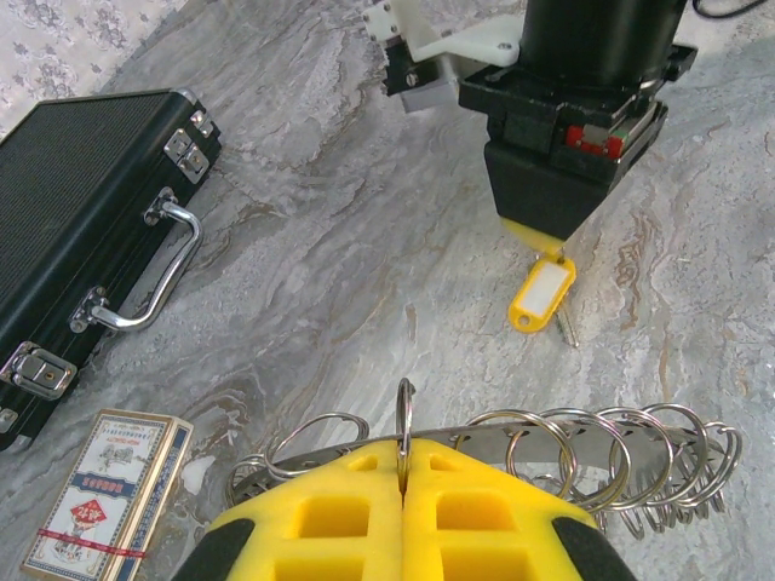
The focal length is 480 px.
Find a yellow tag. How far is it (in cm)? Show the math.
Position in the image: (540, 295)
Edges: (520, 330), (562, 258)
Apparent size = √((562 − 520)² + (330 − 258)²) = 83 px
True size ≈ 4.5 cm
Depth = focal length × true size / apparent size = 480 × 4.5 / 83 = 26.0 cm
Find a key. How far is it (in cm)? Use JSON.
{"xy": [567, 327], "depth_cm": 24.7}
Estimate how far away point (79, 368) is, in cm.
33.1
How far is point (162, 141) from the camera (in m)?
0.37
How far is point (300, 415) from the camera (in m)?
0.27
